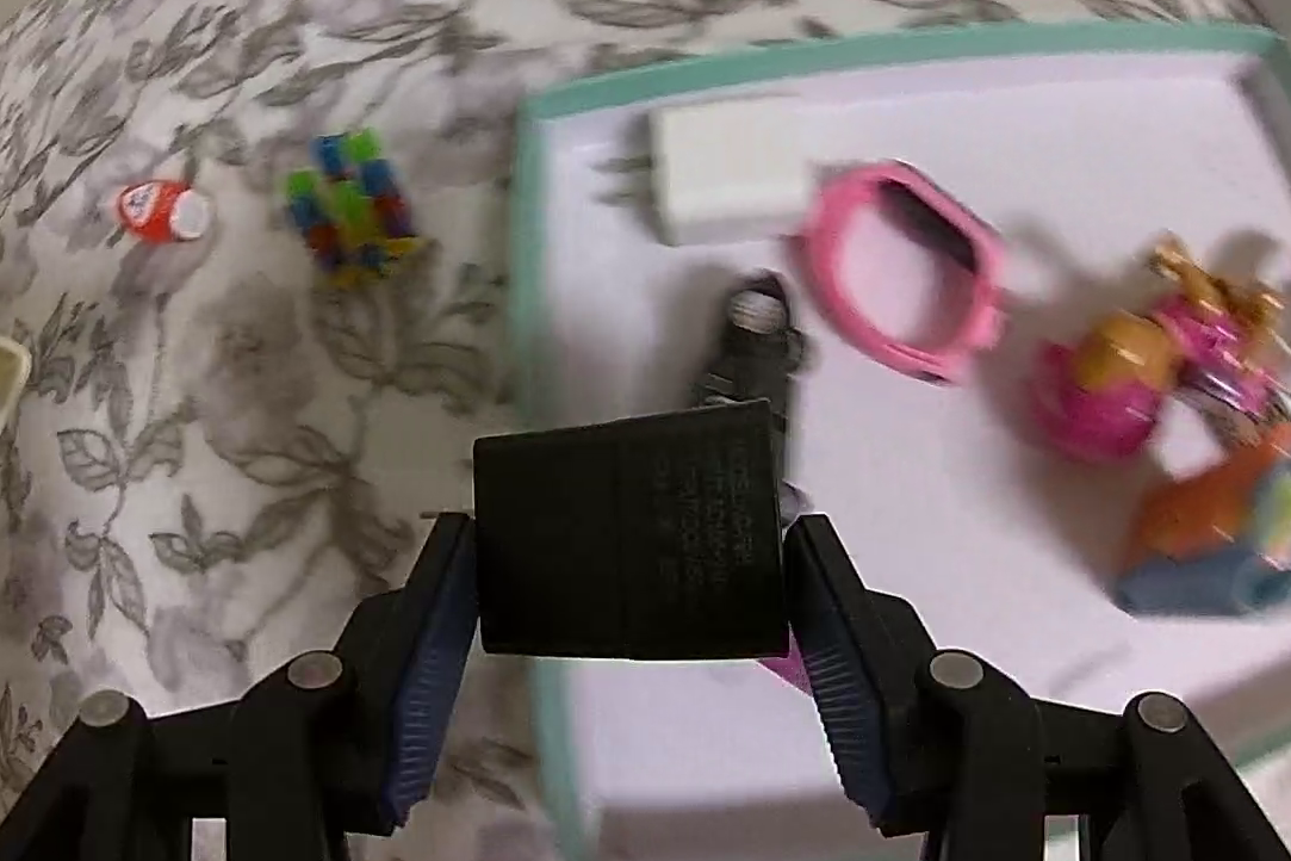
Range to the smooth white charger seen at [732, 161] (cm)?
19.9 centimeters, roughly.
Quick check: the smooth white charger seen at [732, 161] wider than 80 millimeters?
No
